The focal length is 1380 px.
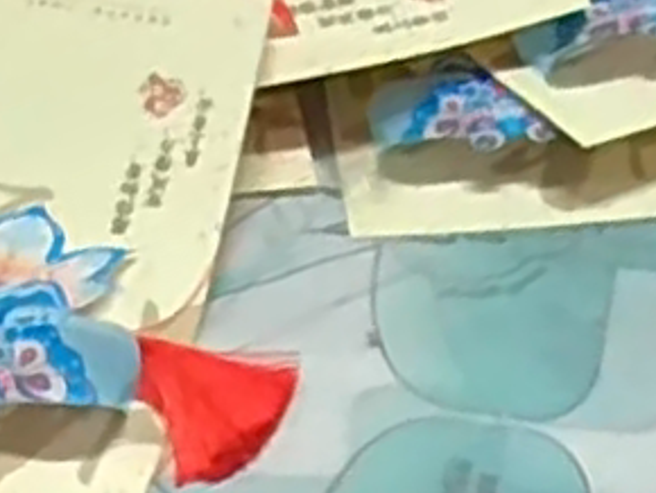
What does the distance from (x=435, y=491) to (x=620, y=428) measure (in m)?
0.086

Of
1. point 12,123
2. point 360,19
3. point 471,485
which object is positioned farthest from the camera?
point 360,19

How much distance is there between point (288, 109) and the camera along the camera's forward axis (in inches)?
30.02

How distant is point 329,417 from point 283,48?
23.8 cm

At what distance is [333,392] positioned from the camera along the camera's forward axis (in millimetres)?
575

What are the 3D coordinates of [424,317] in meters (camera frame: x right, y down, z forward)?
(0.043, 0.032, 0.621)

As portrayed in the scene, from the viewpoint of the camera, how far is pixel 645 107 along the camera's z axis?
712 mm

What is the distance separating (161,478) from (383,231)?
200mm

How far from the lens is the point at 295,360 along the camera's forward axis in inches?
23.17

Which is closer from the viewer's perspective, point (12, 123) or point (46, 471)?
point (46, 471)

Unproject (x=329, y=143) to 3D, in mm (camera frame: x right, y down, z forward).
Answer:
(1, -56, 747)

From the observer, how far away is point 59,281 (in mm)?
596

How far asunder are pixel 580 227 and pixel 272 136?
0.174 meters

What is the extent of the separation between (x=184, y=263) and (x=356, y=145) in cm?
15.6

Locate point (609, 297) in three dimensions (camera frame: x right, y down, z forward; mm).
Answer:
(127, 23, 635)

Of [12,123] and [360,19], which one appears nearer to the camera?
[12,123]

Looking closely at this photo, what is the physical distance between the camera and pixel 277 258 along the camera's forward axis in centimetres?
66.3

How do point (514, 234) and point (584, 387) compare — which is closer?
point (584, 387)

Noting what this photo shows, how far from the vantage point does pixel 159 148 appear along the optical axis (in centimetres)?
66.6

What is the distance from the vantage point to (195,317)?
0.607 meters

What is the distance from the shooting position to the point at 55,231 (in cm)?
62.0

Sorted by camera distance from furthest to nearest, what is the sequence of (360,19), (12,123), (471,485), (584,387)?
(360,19) → (12,123) → (584,387) → (471,485)

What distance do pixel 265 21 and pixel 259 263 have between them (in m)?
0.130
